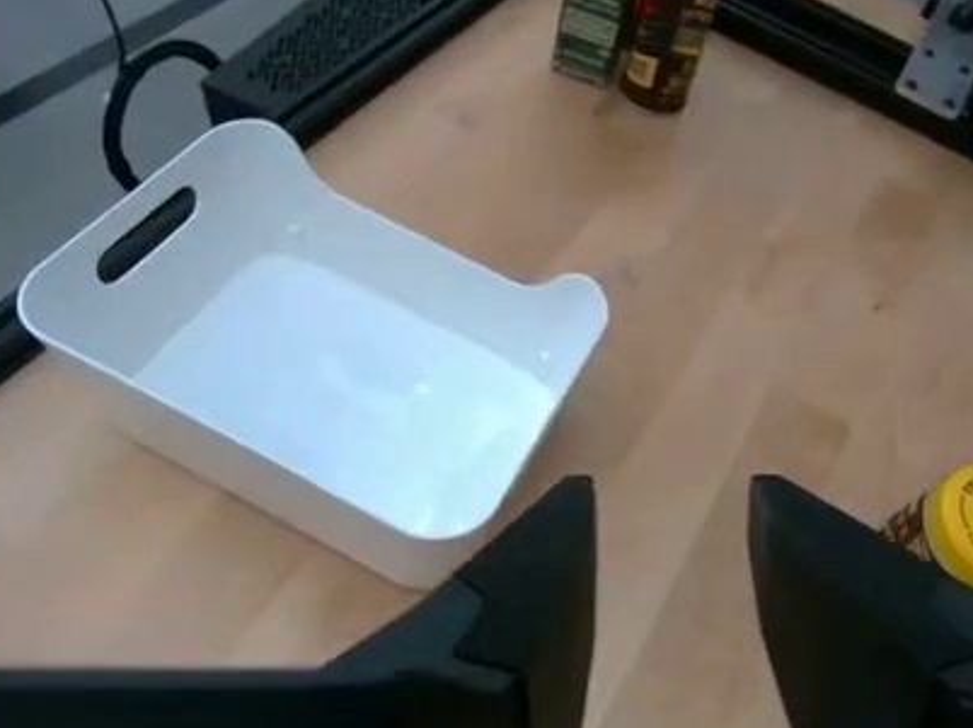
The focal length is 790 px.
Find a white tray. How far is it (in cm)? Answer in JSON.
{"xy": [327, 361], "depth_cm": 37.9}
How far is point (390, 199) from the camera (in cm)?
44.8
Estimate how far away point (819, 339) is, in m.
0.45
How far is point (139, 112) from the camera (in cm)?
143.8
